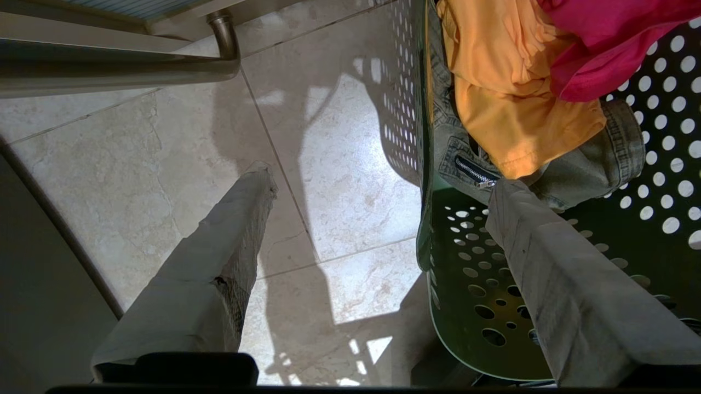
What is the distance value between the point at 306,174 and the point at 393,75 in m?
0.198

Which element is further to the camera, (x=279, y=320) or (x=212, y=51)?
(x=279, y=320)

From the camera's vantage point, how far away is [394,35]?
0.484 meters

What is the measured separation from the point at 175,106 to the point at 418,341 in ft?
1.884

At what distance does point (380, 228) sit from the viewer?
59.9 centimetres

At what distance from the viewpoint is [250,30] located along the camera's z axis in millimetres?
478

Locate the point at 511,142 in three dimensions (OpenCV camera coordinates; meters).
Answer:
(0.175, -0.066, 0.382)

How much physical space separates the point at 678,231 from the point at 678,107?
0.112 m

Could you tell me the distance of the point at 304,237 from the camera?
1.980ft

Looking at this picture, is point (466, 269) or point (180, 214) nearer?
point (466, 269)

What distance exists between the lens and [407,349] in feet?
2.174

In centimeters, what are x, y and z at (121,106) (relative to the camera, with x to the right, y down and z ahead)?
(-33.9, -14.2, 51.6)

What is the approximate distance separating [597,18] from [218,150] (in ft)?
1.606

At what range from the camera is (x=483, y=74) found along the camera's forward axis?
0.372m

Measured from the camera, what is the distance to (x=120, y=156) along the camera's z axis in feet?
1.784

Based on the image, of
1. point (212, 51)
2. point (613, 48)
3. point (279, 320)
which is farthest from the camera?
point (279, 320)

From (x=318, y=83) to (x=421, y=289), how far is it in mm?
389

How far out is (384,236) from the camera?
0.605m

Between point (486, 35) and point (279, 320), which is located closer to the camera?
point (486, 35)

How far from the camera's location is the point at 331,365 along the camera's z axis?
0.690 meters

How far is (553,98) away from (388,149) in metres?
0.237

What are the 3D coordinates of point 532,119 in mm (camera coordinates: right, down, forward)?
(195, -90, 376)

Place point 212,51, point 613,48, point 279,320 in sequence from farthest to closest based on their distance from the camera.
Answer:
point 279,320 → point 212,51 → point 613,48
